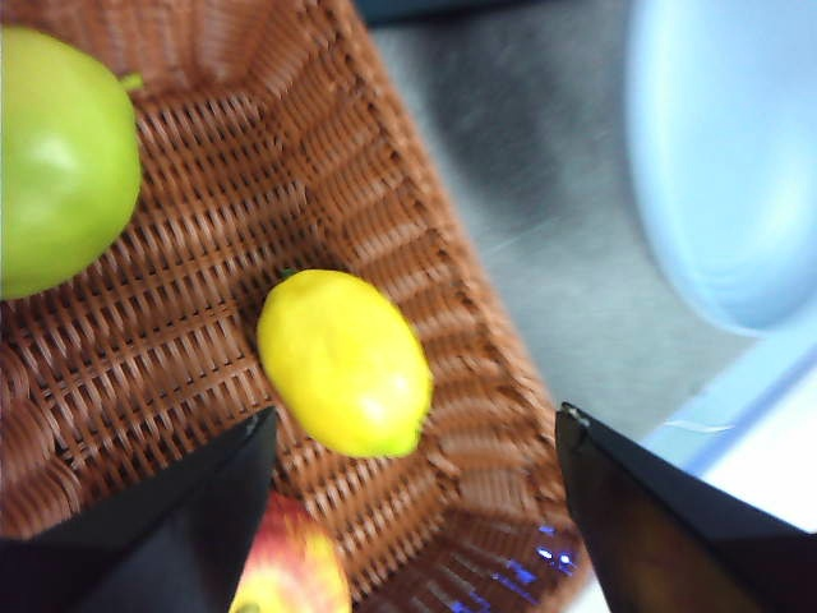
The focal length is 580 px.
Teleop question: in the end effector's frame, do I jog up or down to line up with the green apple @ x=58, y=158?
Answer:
up
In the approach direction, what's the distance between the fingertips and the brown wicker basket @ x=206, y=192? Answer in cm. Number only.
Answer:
13.1
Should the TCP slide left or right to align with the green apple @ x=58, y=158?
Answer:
left
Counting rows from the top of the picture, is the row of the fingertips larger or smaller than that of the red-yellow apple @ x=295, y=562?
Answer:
smaller
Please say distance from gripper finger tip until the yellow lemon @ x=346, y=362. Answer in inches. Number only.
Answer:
2.9
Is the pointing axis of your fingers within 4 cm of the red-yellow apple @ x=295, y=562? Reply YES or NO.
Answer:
NO
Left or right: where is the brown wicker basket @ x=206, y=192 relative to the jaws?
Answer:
left
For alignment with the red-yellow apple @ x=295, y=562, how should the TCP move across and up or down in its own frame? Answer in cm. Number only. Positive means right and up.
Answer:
-3.7, -6.1
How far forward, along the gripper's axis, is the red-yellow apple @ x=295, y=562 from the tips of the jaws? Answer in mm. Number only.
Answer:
22
